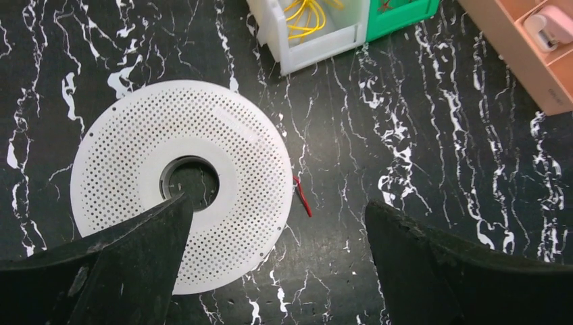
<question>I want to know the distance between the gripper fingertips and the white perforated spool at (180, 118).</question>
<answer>16.8 centimetres</answer>
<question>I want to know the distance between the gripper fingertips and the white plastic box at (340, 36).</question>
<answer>27.4 centimetres</answer>
